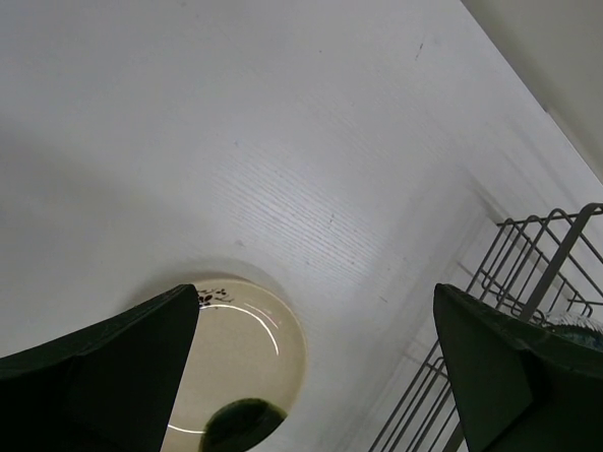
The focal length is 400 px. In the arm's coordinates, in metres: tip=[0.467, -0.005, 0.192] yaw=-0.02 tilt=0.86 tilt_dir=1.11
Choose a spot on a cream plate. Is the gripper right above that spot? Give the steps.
Cream plate: pixel (245, 368)
Spot straight below the gripper: (219, 244)
Gap right in the image ≈ 0.017 m
Gap up in the image ≈ -0.104 m
Image right, in the arm's axes = (cos(yaw), sin(yaw)) = (cos(-0.02), sin(-0.02)) = (1.000, -0.020)
Image up, in the arm's axes = (-sin(yaw), cos(yaw)) = (0.020, 1.000)
Move = gap right · image right + gap up · image up = 0.017 · (1.000, -0.020) + (-0.104) · (0.020, 1.000) = (0.015, -0.104) m
New position = tip + move = (0.467, -0.005) + (0.015, -0.104) = (0.482, -0.109) m
Length of the move = √(0.015² + (-0.104)²) = 0.105 m
Lined up (within 0.02 m)? 0.105 ≥ 0.02, so no
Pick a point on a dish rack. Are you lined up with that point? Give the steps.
Dish rack: pixel (521, 279)
Spot straight below the gripper: (219, 244)
Gap right in the image ≈ 0.340 m
Gap up in the image ≈ -0.063 m
Image right, in the arm's axes = (cos(yaw), sin(yaw)) = (cos(-0.02), sin(-0.02)) = (1.000, -0.020)
Image up, in the arm's axes = (-sin(yaw), cos(yaw)) = (0.020, 1.000)
Move = gap right · image right + gap up · image up = 0.340 · (1.000, -0.020) + (-0.063) · (0.020, 1.000) = (0.339, -0.070) m
New position = tip + move = (0.467, -0.005) + (0.339, -0.070) = (0.806, -0.075) m
Length of the move = √(0.339² + (-0.070)²) = 0.346 m
Lined up (within 0.02 m)? 0.346 ≥ 0.02, so no
